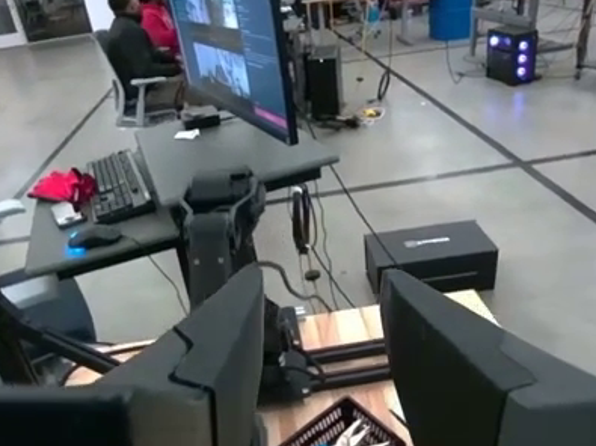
(1) Is it the point at (279, 415) or the point at (562, 244) that's farther from the camera?
Solution: the point at (562, 244)
(2) What is the depth value of the point at (328, 183)?
Solution: 3.25m
(3) How much more distant than the point at (139, 338) is the point at (352, 88)?
Solution: 2.77m
(4) Does the camera see the point at (432, 256) from a shorter distance than the point at (379, 65)?
Solution: yes
(5) distance the point at (279, 415) and the point at (432, 256)
Solution: 1.48m
